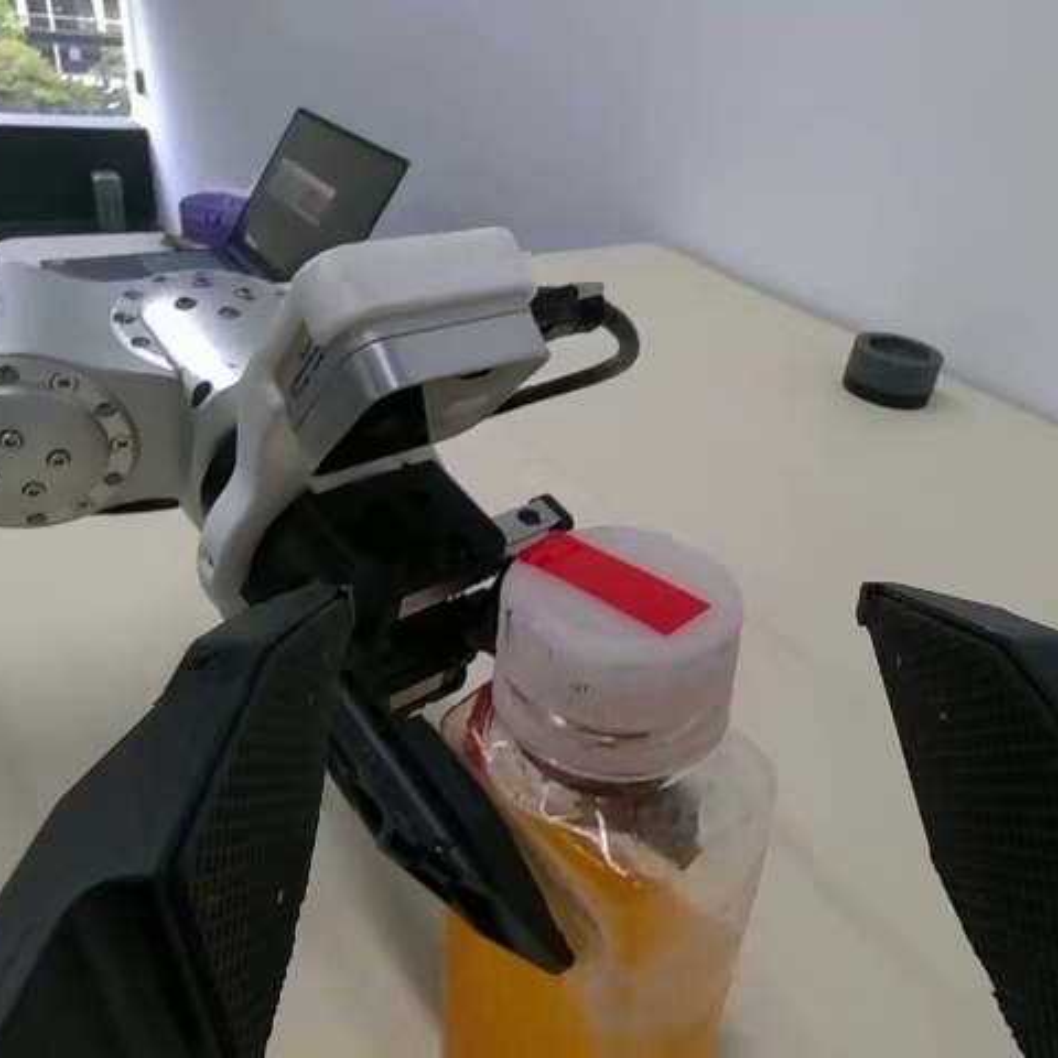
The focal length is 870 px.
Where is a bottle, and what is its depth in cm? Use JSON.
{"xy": [598, 739], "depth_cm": 13.1}
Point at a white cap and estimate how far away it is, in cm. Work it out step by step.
Pixel: (602, 695)
Opposite edges: (499, 644), (734, 663)
Size in pixels = √((734 − 499)² + (663 − 644)²) = 236 px
True size ≈ 3.6 cm
Depth = focal length × true size / size in pixels = 870 × 3.6 / 236 = 13.3 cm
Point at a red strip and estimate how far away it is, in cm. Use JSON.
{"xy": [607, 578], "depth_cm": 14.2}
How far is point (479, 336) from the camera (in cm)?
15.1
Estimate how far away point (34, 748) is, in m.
0.297
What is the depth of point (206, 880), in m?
0.061
